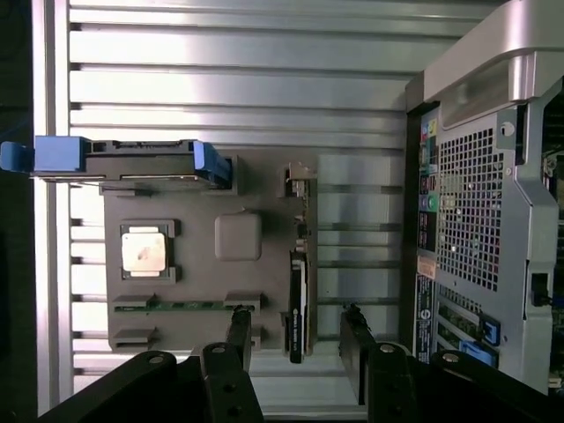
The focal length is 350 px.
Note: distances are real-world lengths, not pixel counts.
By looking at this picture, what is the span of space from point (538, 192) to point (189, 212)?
0.948 ft

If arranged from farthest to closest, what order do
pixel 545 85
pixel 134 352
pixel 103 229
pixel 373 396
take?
pixel 103 229, pixel 134 352, pixel 545 85, pixel 373 396

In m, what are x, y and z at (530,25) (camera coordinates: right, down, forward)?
(0.141, -0.108, 0.195)

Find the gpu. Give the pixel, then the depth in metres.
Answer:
[299, 291], 0.285 metres

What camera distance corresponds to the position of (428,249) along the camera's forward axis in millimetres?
325

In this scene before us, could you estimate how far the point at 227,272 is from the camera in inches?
14.11

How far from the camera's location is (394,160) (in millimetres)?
363

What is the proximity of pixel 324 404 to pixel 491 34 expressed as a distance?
1.194 ft

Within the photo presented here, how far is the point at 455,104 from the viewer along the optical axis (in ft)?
0.95

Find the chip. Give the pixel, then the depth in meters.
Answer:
[144,250], 0.339 meters

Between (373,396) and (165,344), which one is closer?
(373,396)

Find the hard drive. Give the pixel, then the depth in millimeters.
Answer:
[132, 159], 204 millimeters

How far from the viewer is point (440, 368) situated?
3.67 inches

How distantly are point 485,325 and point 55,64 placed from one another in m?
0.45

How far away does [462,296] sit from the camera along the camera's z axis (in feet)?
0.89

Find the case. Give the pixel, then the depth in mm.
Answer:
(477, 203), 251 mm

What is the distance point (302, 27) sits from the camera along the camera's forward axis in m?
0.35

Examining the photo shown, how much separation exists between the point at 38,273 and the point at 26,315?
3.833 ft

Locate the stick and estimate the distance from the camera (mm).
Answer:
[172, 307], 342 mm

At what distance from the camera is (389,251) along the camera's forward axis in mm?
367

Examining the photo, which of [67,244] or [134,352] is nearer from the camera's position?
[134,352]

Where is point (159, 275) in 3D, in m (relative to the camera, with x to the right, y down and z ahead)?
(-0.120, 0.059, 0.343)
